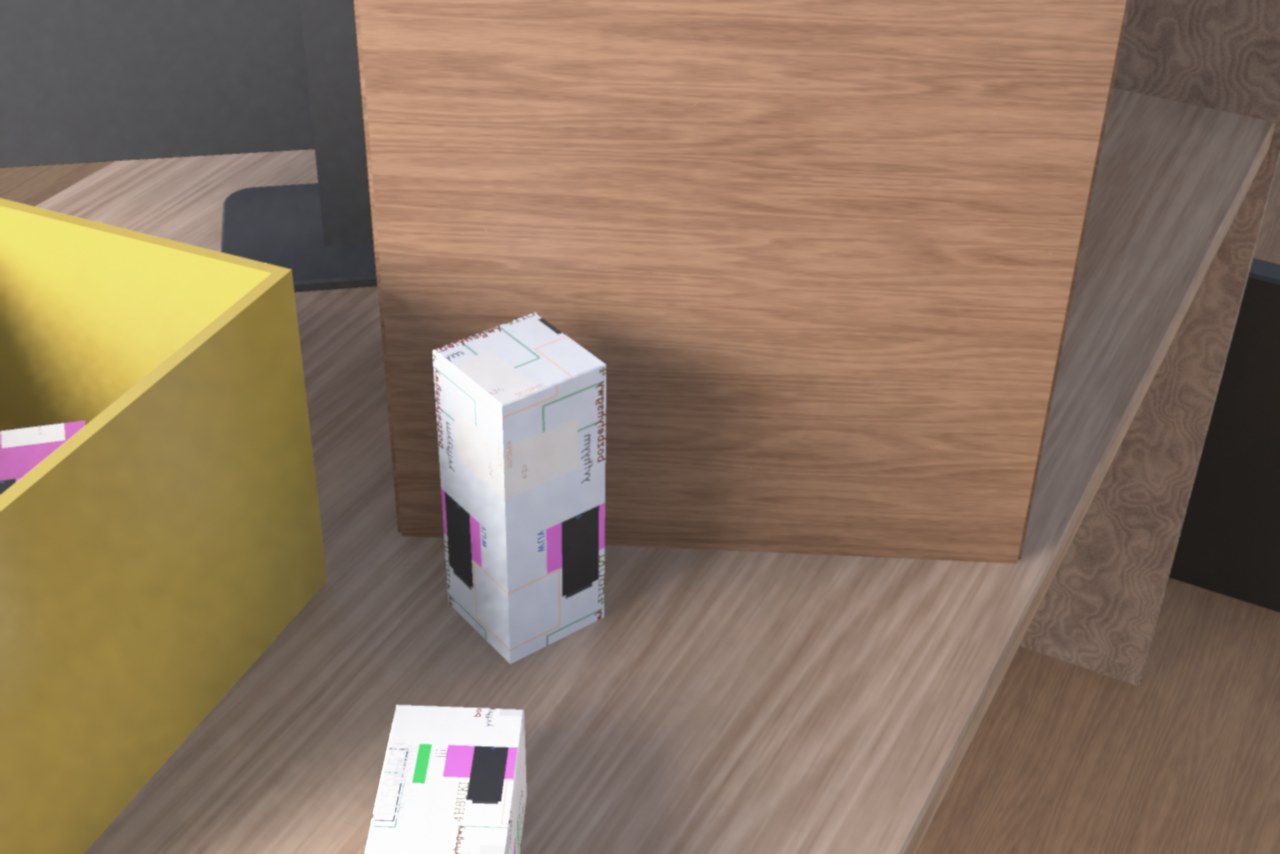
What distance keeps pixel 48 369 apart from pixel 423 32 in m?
0.33

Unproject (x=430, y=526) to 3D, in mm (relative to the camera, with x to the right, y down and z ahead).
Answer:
(-133, 63, 1061)

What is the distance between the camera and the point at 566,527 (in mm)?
944

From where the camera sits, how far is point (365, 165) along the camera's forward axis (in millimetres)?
1316

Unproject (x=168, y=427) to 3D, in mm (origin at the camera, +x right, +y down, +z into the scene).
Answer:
(-235, 0, 831)

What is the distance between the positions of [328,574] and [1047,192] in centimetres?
48.5

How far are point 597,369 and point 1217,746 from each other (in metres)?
1.32

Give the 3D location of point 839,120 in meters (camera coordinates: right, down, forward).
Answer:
(0.106, -0.163, 0.887)

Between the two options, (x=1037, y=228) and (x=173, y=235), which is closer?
(x=1037, y=228)

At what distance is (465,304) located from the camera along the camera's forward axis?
964 millimetres

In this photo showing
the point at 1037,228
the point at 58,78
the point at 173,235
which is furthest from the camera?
the point at 173,235

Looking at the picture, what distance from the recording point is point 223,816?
874mm

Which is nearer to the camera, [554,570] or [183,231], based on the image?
[554,570]

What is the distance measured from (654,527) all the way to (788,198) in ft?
0.80

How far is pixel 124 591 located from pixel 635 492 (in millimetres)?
330

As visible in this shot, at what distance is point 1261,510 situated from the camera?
207.8cm

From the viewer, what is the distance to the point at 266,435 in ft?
3.02

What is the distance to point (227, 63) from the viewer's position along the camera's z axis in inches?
50.26

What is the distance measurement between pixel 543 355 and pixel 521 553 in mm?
113

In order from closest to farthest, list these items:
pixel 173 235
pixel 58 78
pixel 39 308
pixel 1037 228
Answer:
pixel 1037 228, pixel 39 308, pixel 58 78, pixel 173 235

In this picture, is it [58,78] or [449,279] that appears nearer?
[449,279]

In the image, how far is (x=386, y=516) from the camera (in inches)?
42.62

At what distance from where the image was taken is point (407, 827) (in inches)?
31.01
